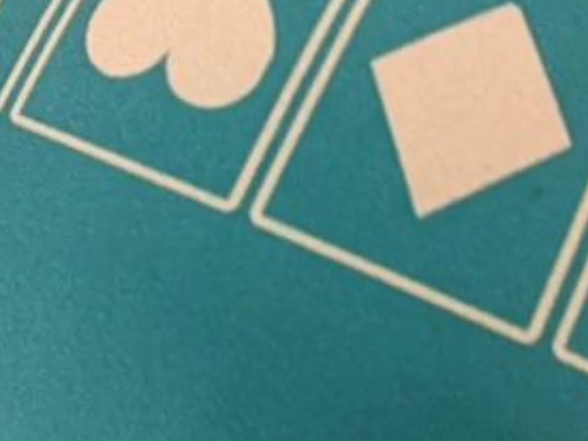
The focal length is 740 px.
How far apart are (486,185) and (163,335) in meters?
0.050

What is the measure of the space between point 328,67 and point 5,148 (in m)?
0.053

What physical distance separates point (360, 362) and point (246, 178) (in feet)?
0.101

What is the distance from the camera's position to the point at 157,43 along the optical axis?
113 mm

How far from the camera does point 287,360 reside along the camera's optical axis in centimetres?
9.9

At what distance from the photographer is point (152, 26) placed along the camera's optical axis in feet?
0.375

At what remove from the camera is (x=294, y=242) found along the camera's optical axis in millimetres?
102

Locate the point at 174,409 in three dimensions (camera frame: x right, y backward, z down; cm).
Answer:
(-1.7, -10.0, 2.6)

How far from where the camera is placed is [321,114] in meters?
0.106

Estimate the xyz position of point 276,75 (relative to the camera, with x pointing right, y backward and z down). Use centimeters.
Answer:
(-0.3, -10.9, -2.1)

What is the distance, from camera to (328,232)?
0.334 feet

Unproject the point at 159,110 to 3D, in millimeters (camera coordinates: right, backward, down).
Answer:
(-20, -111, -17)

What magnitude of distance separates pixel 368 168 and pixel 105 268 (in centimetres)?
4.1

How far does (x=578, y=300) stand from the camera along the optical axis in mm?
94

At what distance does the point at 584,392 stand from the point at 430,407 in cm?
2.1

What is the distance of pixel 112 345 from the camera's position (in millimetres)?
104

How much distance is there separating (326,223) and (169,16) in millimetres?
43

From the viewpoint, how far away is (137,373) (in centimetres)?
10.2
